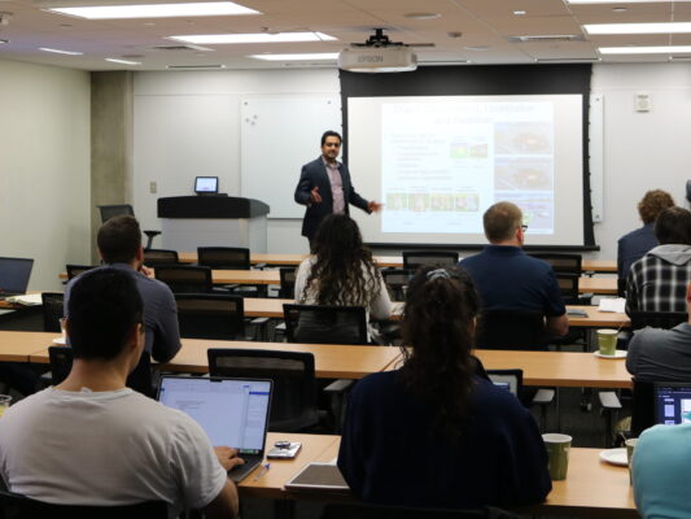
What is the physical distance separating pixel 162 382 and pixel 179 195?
10.8 metres

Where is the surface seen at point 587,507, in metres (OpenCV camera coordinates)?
(0.69, 0.71, 3.02)

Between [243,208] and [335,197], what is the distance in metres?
1.68

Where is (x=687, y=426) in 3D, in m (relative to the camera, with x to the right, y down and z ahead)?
(0.73, 0.36, 2.27)

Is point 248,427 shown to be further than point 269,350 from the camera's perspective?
No

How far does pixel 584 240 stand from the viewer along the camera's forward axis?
1266 centimetres

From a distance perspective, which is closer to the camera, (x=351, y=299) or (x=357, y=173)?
(x=351, y=299)

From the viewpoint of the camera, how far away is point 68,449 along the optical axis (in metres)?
2.63

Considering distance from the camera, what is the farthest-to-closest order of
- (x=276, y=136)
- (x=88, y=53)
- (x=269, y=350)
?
1. (x=276, y=136)
2. (x=88, y=53)
3. (x=269, y=350)

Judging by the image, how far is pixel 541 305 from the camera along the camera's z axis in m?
5.77

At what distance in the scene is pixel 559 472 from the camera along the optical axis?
3229mm

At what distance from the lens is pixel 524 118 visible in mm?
12695

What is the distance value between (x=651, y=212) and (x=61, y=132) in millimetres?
8356

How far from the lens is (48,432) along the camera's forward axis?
8.69 ft

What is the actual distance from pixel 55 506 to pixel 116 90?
1209 cm

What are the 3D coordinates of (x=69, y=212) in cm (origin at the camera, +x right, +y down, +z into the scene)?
(-358, -61, 1382)

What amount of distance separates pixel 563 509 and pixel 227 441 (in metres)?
1.12

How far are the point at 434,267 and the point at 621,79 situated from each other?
33.7 ft

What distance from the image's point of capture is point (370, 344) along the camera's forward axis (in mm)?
5897

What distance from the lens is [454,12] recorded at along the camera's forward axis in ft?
26.4

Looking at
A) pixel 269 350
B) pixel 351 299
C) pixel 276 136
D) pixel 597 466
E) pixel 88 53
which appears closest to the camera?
pixel 597 466

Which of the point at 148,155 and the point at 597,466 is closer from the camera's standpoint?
the point at 597,466

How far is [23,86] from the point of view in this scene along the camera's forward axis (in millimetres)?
12717
